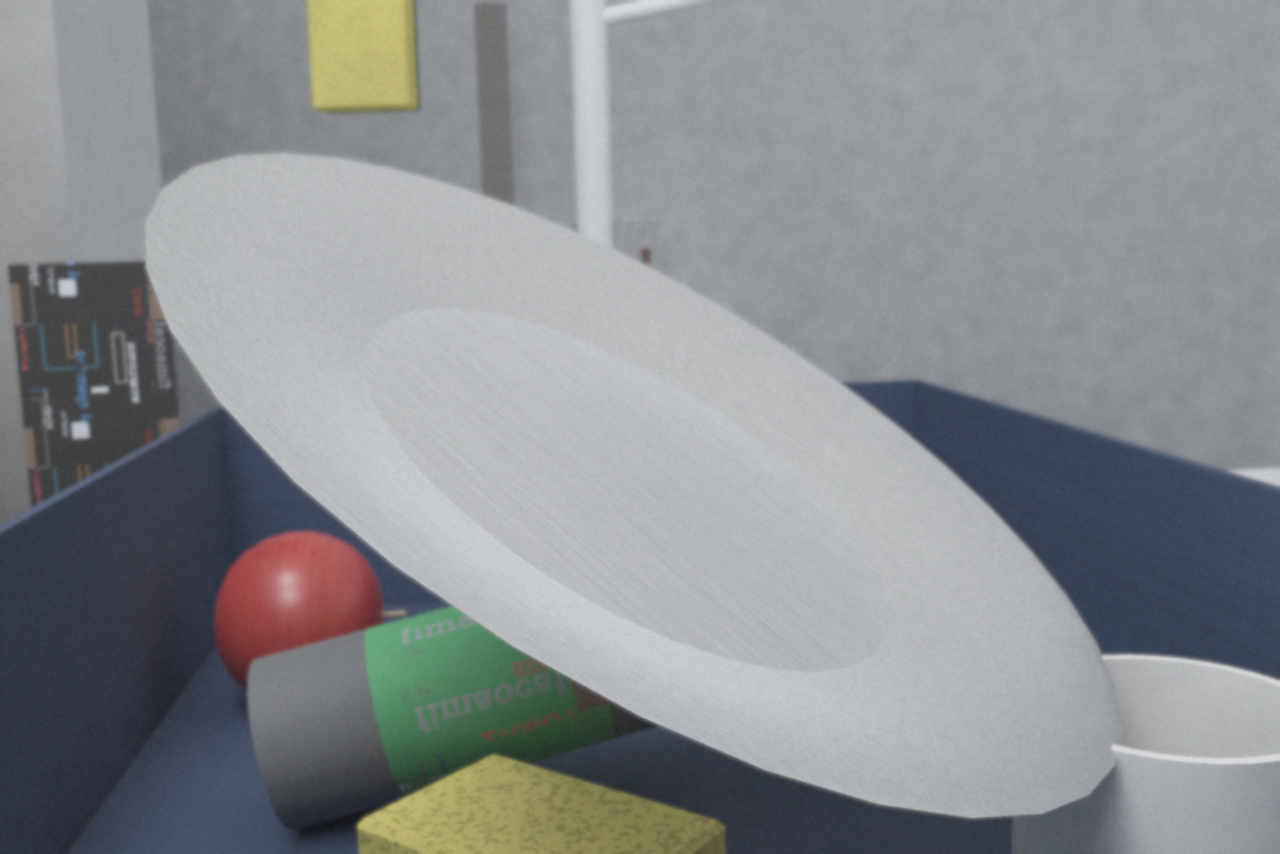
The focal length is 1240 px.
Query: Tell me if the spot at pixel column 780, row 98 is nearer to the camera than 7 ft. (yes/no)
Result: no
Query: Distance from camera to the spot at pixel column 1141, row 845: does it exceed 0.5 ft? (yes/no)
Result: yes
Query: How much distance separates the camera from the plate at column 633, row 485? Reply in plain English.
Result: 1.0 ft from the camera.
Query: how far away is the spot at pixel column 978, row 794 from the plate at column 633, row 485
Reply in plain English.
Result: Around 0.4 ft.
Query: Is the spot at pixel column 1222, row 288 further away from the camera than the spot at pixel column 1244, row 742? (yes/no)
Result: yes
